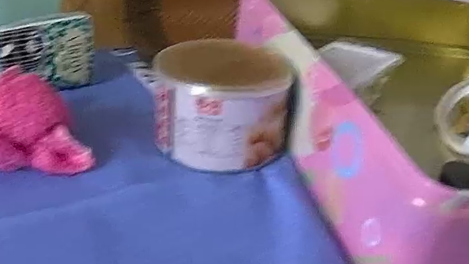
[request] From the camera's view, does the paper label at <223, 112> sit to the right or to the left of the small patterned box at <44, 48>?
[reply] Right.
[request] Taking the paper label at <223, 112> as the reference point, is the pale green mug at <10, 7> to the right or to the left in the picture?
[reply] Left.
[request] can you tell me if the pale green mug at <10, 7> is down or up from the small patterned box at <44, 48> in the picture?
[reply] Up.
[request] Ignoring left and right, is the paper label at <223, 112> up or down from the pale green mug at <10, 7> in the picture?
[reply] Down.
